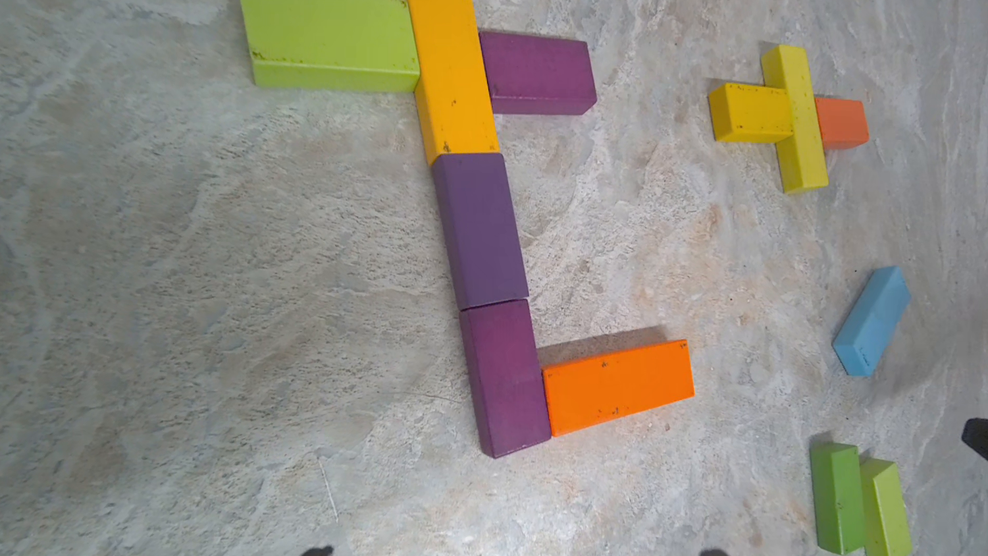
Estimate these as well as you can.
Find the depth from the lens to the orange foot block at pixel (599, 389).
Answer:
20.0 centimeters
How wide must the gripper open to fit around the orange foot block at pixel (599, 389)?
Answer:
2.8 centimeters
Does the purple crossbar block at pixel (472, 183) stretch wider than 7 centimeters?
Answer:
no
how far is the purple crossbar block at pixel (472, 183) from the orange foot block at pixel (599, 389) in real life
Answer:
10.1 centimeters
